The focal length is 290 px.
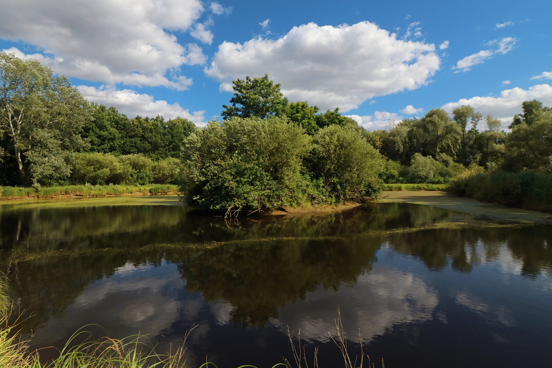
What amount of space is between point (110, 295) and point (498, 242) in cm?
1501

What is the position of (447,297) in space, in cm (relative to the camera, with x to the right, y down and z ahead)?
(430, 285, 724)

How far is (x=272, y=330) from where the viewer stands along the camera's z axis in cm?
584

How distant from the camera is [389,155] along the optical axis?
5844 centimetres

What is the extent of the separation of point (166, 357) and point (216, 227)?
40.1 ft

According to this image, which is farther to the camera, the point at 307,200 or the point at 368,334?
the point at 307,200

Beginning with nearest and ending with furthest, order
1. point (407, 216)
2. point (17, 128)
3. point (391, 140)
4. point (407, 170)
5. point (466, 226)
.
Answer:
1. point (466, 226)
2. point (407, 216)
3. point (17, 128)
4. point (407, 170)
5. point (391, 140)

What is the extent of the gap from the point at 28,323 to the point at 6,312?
69 centimetres

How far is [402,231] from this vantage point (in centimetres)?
1548

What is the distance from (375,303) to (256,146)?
48.2 ft

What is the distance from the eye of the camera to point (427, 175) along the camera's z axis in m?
44.5

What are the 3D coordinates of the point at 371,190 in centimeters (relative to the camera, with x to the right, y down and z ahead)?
(952, 63, 2873)

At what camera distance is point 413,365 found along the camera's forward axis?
15.6 ft

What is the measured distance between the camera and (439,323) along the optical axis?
6000 mm

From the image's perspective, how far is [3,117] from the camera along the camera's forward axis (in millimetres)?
33812

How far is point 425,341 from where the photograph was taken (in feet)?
17.7

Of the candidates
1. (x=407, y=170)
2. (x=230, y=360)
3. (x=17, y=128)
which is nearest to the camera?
(x=230, y=360)

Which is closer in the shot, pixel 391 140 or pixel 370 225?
pixel 370 225

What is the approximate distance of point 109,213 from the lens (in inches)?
888

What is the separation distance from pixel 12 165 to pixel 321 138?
40.6 metres

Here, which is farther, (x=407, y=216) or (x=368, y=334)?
(x=407, y=216)

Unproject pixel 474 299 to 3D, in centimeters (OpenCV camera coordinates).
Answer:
(489, 285, 713)

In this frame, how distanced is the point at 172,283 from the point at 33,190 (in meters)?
35.6
